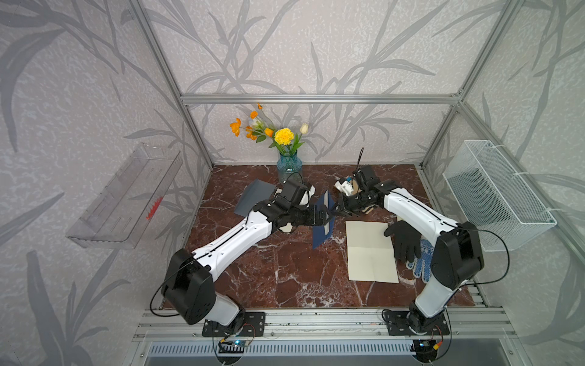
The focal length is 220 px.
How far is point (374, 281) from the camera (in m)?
0.845
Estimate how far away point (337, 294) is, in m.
0.813
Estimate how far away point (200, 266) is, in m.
0.440
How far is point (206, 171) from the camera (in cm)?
124.0
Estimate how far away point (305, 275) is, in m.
0.863
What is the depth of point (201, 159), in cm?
119.7
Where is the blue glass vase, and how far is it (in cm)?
(289, 168), 104.7 cm
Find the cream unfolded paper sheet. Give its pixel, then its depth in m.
(372, 263), 0.887 m
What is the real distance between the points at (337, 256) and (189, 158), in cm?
82.1
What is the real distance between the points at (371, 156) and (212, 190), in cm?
86.1
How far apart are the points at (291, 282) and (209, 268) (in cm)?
48.2
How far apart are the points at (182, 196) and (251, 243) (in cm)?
65.7
